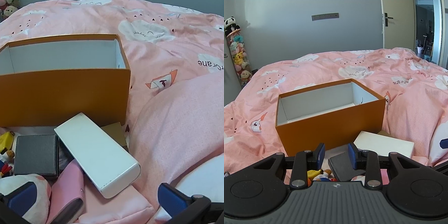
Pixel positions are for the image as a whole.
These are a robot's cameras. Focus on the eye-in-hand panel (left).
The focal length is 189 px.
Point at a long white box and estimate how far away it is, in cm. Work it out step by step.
Pixel: (99, 153)
Opposite edges: (80, 166), (114, 140)
Apparent size = √((114 - 80)² + (166 - 140)²) = 43 px
True size ≈ 6.1 cm
Depth = focal length × true size / apparent size = 189 × 6.1 / 43 = 26.8 cm
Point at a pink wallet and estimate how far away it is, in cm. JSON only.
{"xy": [68, 198], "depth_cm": 22.9}
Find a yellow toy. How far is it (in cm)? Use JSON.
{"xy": [2, 142], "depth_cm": 33.4}
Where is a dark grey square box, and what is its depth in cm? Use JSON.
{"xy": [37, 156], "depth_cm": 30.0}
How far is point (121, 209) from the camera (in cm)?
21.0
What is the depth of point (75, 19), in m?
0.568
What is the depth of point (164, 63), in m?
0.451
